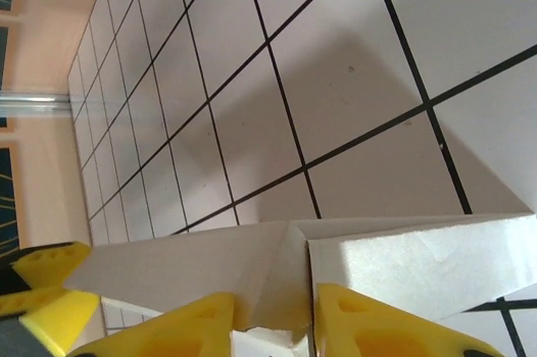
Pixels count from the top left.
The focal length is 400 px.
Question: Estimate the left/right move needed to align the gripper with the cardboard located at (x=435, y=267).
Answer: Right by 5.1 centimeters

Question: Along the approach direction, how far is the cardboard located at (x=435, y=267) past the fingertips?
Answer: Roughly 3.2 centimeters

